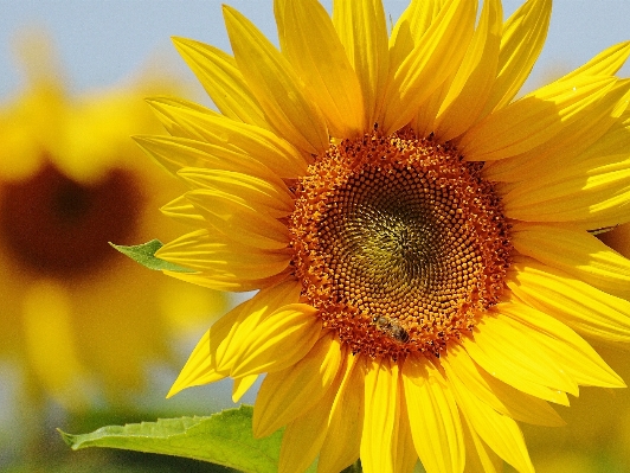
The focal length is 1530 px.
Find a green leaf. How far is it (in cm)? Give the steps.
Position in the image: (148, 256)
Edge pixels: (109, 242), (191, 272)
Size in pixels = sqrt((191 - 109)^2 + (272 - 242)^2) = 87 px
Real size: about 3.1 cm
Depth = focal length * real size / size in pixels = 1530 * 3.1 / 87 = 54.5 cm
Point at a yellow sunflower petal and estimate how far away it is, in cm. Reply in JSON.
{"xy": [586, 186], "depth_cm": 56.9}
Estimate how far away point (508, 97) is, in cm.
56.6
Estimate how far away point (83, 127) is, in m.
0.734
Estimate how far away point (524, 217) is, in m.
0.588
